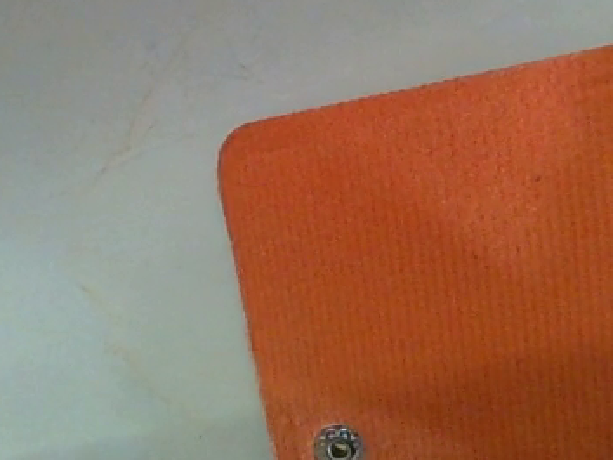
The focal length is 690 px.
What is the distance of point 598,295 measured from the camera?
0.094m

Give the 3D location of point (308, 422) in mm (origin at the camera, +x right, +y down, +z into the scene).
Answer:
(0, 30, 108)

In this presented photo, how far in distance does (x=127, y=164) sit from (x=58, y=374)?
1.57 inches

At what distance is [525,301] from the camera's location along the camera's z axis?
0.317 ft

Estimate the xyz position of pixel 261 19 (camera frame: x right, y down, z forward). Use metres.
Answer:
(-0.007, -0.032, 0.102)

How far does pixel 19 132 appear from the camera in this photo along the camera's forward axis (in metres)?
0.115

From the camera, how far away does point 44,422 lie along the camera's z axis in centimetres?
12.2

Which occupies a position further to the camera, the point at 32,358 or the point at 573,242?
the point at 32,358

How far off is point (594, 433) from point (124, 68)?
0.293 feet

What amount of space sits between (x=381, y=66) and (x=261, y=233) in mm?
31

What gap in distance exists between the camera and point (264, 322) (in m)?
0.107

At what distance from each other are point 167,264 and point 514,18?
0.213 feet

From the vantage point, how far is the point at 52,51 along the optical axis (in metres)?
0.111

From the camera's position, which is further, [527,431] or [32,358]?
[32,358]

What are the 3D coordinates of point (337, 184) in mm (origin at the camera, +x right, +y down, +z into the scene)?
(5, -7, 101)

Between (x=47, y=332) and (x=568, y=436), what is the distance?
0.086m

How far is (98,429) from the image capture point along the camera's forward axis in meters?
0.120

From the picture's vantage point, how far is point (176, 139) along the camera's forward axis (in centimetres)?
10.8

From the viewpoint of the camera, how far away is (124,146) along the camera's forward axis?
0.362ft
